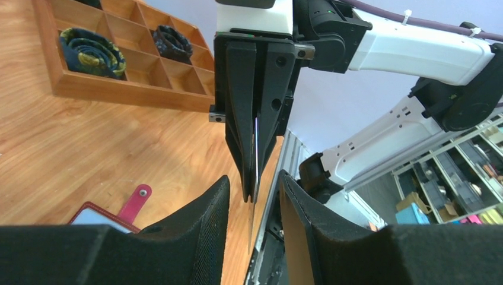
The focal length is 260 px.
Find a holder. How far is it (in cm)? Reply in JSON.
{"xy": [163, 83], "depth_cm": 48.3}
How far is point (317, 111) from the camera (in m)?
0.801
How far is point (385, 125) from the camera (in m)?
0.428
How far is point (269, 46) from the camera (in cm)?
18.7
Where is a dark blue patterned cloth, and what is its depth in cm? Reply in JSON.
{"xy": [173, 46], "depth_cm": 49.8}
